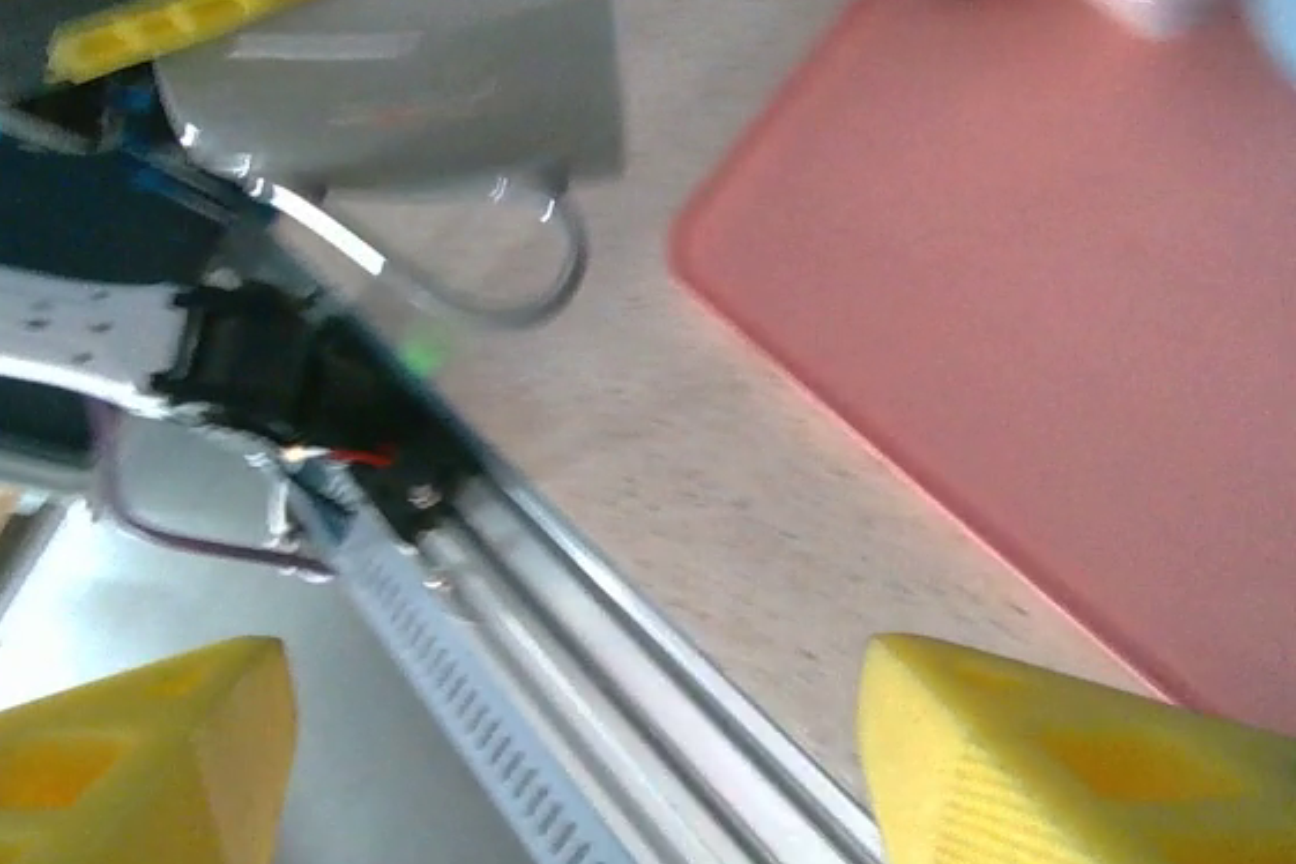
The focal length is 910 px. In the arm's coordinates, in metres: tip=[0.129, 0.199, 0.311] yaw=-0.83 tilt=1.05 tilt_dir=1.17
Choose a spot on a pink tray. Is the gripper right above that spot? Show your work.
Pink tray: pixel (1001, 225)
Where the gripper would land: (1087, 744)
Gap right in the image: about 0.016 m (measured parallel to the ground, though from here the point appears left of the landing spot)
Gap up in the image: about 0.204 m
Image right, in the arm's axes = (cos(yaw), sin(yaw)) = (cos(-0.83), sin(-0.83)) = (0.675, -0.738)
Image up, in the arm's axes = (-sin(yaw), cos(yaw)) = (0.738, 0.675)
Move = gap right * image right + gap up * image up = 0.016 * (0.675, -0.738) + 0.204 * (0.738, 0.675) = (0.161, 0.126) m
Goal = tip + move = (0.129, 0.199) + (0.161, 0.126) = (0.290, 0.325) m
Length of the move = sqrt(0.161^2 + 0.126^2) = 0.204 m
Lined up (within 0.02 m)? 0.204 >= 0.02, so no
